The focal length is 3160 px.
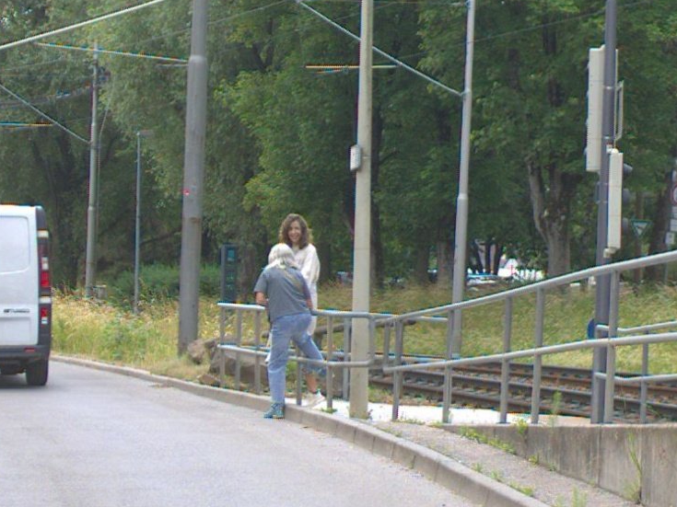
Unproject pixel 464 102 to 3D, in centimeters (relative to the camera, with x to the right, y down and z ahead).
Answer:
(315, -376, 7915)

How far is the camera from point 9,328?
32.6 metres

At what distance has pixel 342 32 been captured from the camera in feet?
260

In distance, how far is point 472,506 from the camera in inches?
739

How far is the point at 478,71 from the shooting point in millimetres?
71859

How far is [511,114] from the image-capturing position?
253ft

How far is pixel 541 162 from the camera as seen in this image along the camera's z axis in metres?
80.1

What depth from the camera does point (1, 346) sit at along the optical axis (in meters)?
32.6

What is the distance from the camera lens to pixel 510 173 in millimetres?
77875

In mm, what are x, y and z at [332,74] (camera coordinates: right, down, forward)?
(-128, -4486, 79839)

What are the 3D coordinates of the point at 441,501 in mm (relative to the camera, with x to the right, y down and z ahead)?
(622, 1492, 19080)

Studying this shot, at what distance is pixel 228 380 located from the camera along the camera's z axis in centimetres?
3262
